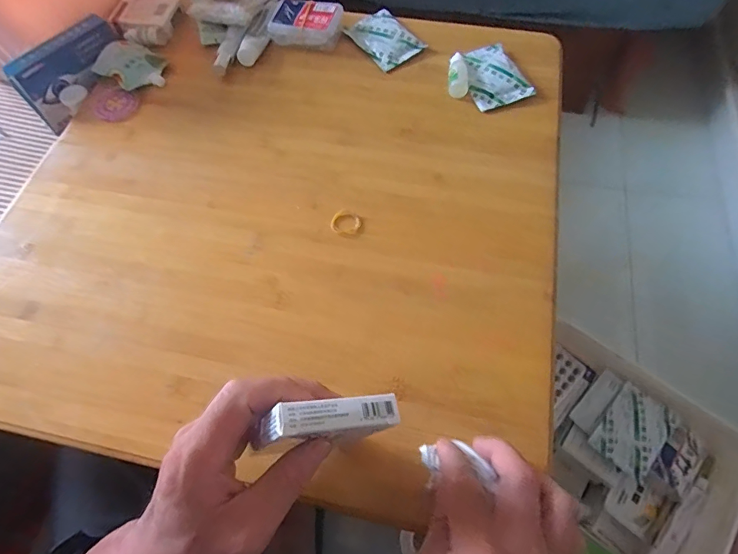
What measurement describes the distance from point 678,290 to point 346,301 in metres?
1.053

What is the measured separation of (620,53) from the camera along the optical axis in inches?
48.47

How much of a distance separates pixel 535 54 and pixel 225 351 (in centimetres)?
50.7

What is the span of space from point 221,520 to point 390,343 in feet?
0.621

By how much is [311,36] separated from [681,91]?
1159mm

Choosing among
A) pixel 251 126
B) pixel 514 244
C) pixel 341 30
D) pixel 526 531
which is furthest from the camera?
pixel 341 30

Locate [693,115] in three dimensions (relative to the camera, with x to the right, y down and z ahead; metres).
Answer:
(0.883, -0.440, 1.180)

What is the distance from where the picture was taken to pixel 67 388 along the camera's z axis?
14.86 inches

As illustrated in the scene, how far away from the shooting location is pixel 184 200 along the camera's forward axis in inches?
18.25

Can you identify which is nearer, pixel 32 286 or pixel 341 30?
pixel 32 286

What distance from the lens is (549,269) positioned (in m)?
0.412

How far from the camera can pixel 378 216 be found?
440 mm

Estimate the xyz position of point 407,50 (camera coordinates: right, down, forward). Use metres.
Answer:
(0.049, -0.287, 0.550)

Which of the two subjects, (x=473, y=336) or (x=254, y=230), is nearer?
(x=473, y=336)

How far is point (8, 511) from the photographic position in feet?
1.459

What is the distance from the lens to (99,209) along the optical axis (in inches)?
18.01

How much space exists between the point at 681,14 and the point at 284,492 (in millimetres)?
1436

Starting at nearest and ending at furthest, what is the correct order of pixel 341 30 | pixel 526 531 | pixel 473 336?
pixel 526 531
pixel 473 336
pixel 341 30

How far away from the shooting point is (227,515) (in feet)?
0.783

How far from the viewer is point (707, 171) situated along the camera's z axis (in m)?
1.116

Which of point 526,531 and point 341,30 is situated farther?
point 341,30

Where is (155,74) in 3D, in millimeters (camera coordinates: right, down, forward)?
(-268, -253, 542)

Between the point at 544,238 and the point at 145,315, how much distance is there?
387 millimetres
